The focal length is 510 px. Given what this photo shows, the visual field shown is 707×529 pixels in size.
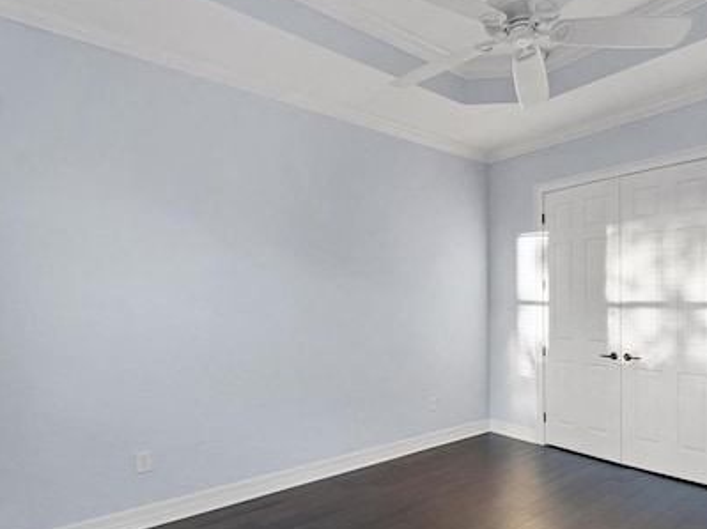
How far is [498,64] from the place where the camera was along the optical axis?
3.71m

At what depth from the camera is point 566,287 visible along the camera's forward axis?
4.21m

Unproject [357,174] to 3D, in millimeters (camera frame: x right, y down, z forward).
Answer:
(51, -700, 4103)

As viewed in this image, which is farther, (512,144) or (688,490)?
(512,144)

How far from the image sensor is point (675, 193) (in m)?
3.46

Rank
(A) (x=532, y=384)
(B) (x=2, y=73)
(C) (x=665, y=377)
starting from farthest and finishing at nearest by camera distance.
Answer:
(A) (x=532, y=384)
(C) (x=665, y=377)
(B) (x=2, y=73)

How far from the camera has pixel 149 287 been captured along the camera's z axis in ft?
10.4

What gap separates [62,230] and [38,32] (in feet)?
3.32

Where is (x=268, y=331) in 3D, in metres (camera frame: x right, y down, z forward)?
(-0.56, 0.47, 3.59)

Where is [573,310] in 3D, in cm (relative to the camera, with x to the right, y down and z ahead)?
(188, 39, 414)

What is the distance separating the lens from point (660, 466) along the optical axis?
3445 millimetres

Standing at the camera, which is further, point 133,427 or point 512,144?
point 512,144

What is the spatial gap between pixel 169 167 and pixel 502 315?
10.4ft

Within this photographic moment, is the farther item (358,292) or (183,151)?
(358,292)

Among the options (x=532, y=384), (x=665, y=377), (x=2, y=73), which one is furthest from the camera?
(x=532, y=384)

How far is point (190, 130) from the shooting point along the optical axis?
132 inches

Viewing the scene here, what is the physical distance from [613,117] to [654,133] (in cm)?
36

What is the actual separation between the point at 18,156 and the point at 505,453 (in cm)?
388

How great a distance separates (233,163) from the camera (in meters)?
3.50

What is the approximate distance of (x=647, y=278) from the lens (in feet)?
11.8

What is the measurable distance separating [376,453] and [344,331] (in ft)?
3.44

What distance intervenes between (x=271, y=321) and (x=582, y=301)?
2.50 m

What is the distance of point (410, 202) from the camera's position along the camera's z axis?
4.44 meters
